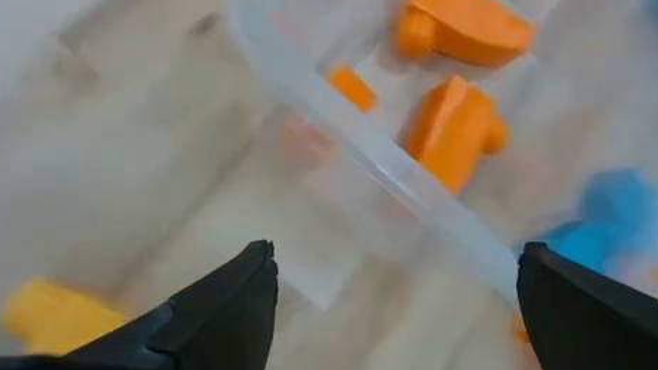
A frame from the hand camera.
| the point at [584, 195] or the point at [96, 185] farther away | point at [584, 195] |
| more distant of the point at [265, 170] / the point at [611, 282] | point at [265, 170] |
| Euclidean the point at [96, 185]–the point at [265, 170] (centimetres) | 9 |
